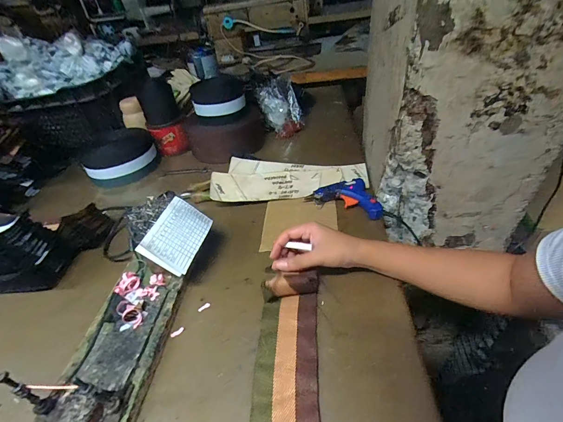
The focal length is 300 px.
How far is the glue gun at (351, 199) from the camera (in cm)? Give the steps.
Endpoints: (312, 192), (384, 213)
Physical span ≈ 14.3 cm
Span in the image = √((384 − 312)² + (213 − 192)²) = 75 px
Distance from the camera = focal length × physical span ÷ span in the image = 300 × 14.3 ÷ 75 = 57.2 cm
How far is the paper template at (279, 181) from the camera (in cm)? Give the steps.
Endpoints: (210, 178), (368, 178)
Physical span ≈ 32.8 cm
Span in the image = 368 − 210 = 158 px
Distance from the camera = focal length × physical span ÷ span in the image = 300 × 32.8 ÷ 158 = 62.3 cm
